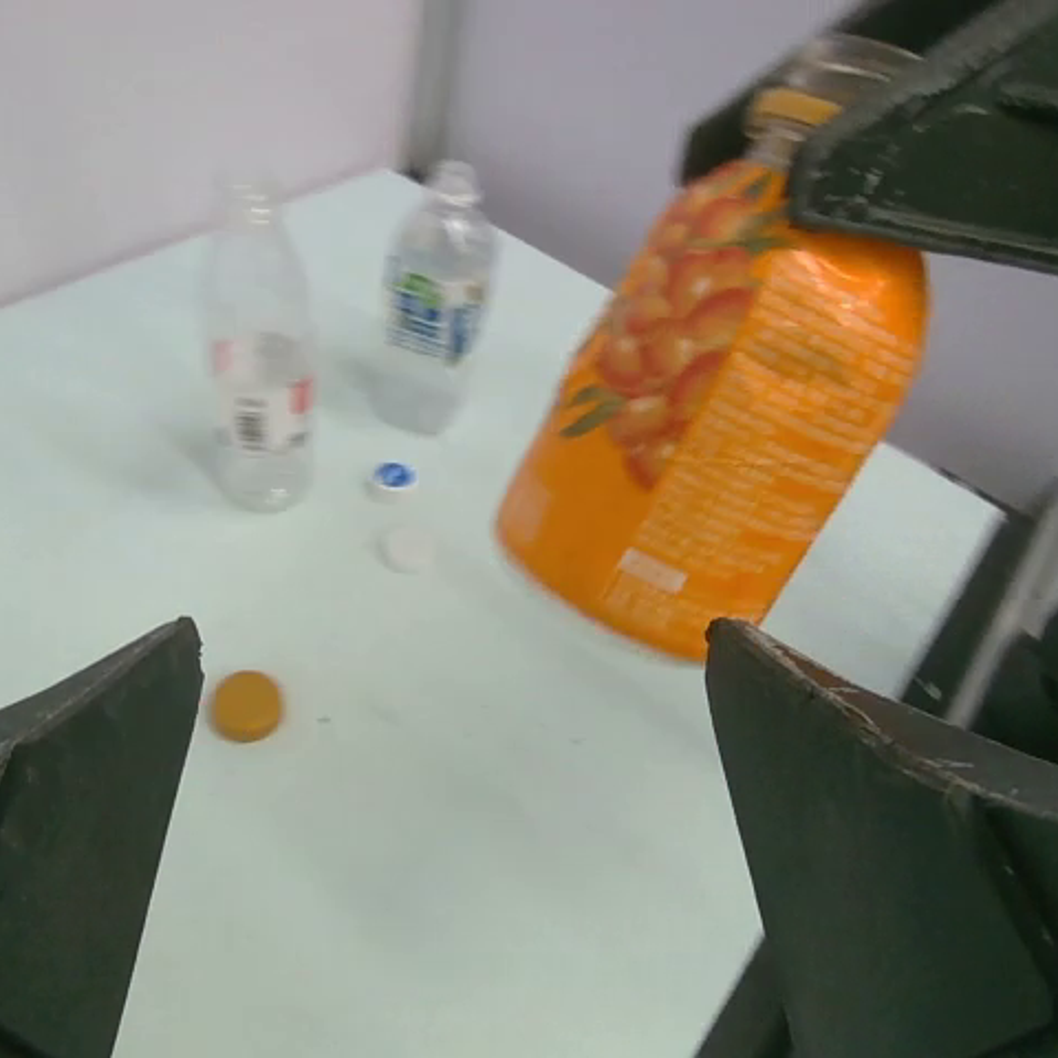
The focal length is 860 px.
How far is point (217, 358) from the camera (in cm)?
50.7
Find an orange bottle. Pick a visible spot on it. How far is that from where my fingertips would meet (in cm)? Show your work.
Where the fingertips would meet: pixel (450, 638), depth: about 14.9 cm
Orange bottle: pixel (741, 375), depth: about 14.6 cm
Ahead = object depth - fingertip depth = 14.6 - 14.9 = -0.3 cm
Right of the fingertips: about 5.0 cm
Down from the fingertips: about -4.5 cm
Distance = sqrt(ahead^2 + right^2 + down^2) = sqrt((-0.3)^2 + 5.0^2 + (-4.5)^2) = 6.7 cm
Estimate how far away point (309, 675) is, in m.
0.506
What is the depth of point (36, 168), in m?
0.652
